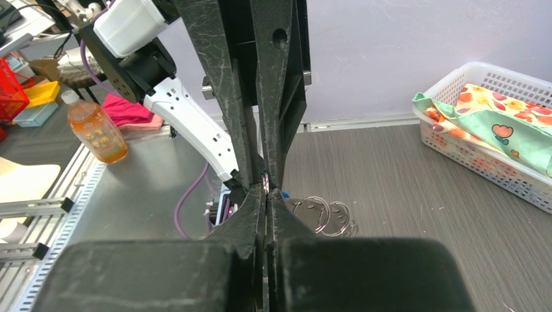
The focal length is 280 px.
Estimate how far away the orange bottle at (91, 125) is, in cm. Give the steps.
Real size ≈ 20.1 cm
Edges: (67, 91), (117, 160)
Apparent size = sqrt((117 - 67)^2 + (160 - 91)^2) = 85 px
Depth = focal length * real size / apparent size = 280 * 20.1 / 85 = 66.2 cm
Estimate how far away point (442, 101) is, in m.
0.660
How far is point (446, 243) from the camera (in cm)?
51.0
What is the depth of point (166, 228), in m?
0.610
